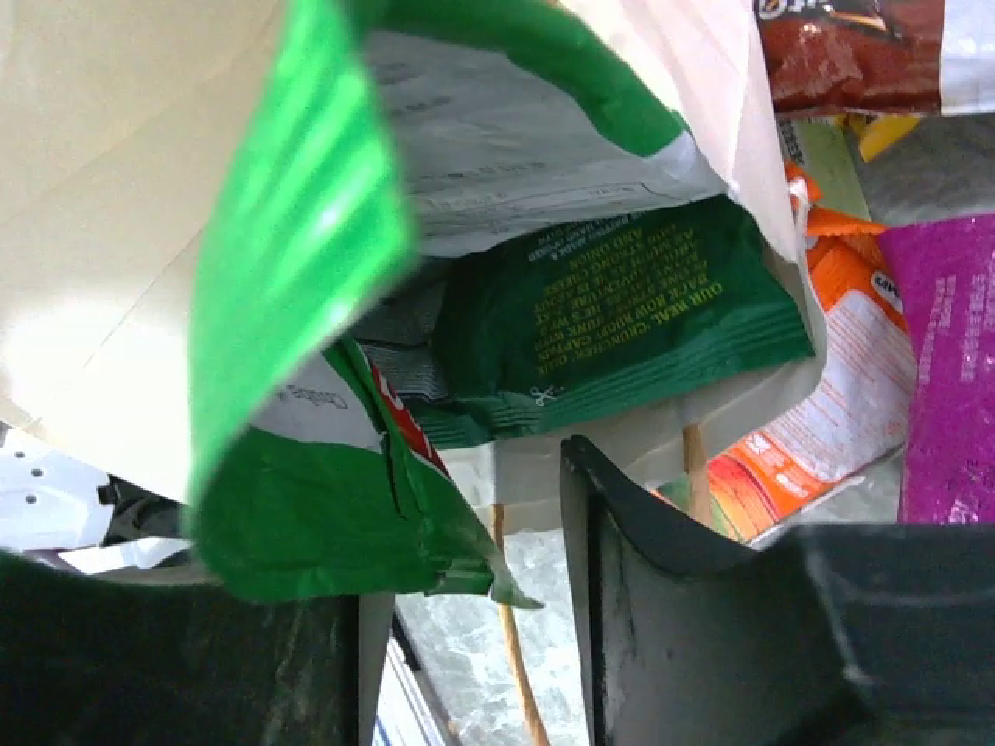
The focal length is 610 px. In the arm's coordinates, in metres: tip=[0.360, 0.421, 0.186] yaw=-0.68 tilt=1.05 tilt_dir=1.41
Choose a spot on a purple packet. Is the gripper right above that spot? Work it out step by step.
Purple packet: pixel (941, 263)
Going straight down, the gripper lands at: (568, 426)
Offset right in the picture ≈ 0.078 m
Offset up in the picture ≈ 0.049 m
Picture right, in the arm's axes = (cos(yaw), sin(yaw)) = (cos(-0.68), sin(-0.68)) = (0.778, -0.629)
Picture up, in the arm's axes = (-sin(yaw), cos(yaw)) = (0.629, 0.778)
Move = offset right × picture right + offset up × picture up = 0.078 × (0.778, -0.629) + 0.049 × (0.629, 0.778) = (0.092, -0.011) m
Target = tip + move = (0.360, 0.421) + (0.092, -0.011) = (0.452, 0.410) m
Length of the move = √(0.092² + (-0.011)²) = 0.093 m
Lined up (within 0.02 m)? 0.093 ≥ 0.02, so no
